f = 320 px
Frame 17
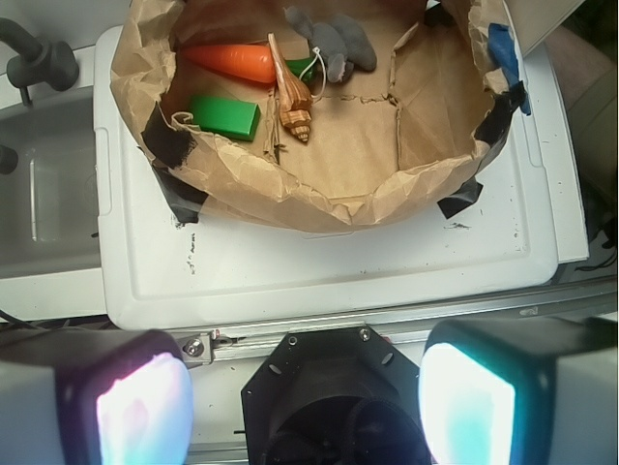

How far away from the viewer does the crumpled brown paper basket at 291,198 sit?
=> 15.7 cm
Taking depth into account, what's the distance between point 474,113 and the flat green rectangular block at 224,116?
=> 21.4 cm
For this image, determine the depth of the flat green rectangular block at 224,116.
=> 27.1 cm
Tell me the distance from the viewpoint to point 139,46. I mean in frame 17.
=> 18.6 cm
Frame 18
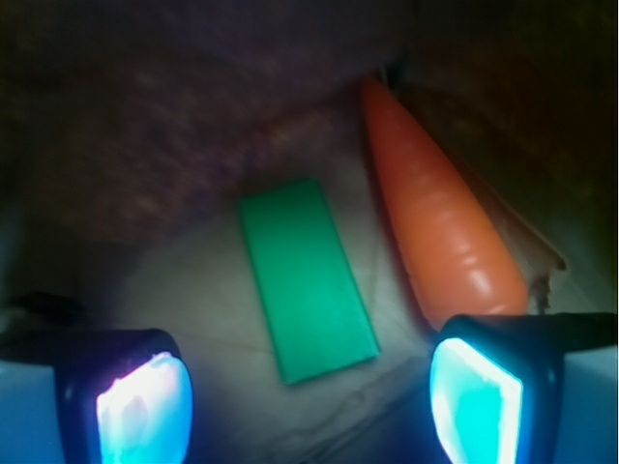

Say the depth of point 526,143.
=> 10.4 cm
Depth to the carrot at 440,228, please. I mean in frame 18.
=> 9.1 cm
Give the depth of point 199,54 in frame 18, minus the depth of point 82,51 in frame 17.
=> -22.3 cm
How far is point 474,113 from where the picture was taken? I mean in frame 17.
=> 26.4 cm
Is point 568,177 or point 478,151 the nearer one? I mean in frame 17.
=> point 478,151
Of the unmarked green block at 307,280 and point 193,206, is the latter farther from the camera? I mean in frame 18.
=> yes
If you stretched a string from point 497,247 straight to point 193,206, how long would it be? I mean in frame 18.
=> 10.4 cm
